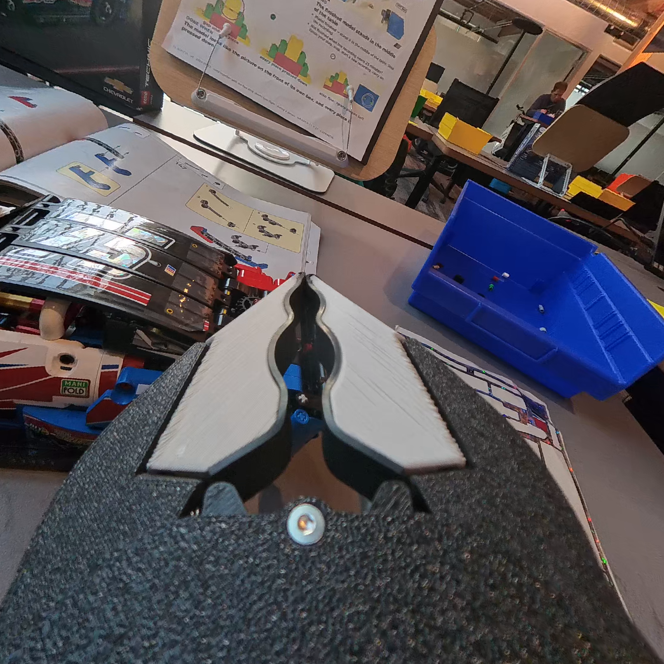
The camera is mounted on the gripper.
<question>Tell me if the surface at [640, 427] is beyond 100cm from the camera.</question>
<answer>No</answer>
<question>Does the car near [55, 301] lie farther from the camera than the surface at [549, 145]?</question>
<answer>No</answer>
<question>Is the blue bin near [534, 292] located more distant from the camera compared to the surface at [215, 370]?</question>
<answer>Yes</answer>
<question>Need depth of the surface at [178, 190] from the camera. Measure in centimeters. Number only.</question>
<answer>31.6</answer>
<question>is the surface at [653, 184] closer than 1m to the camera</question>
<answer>No</answer>
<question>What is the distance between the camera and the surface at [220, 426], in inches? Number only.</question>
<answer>2.8</answer>
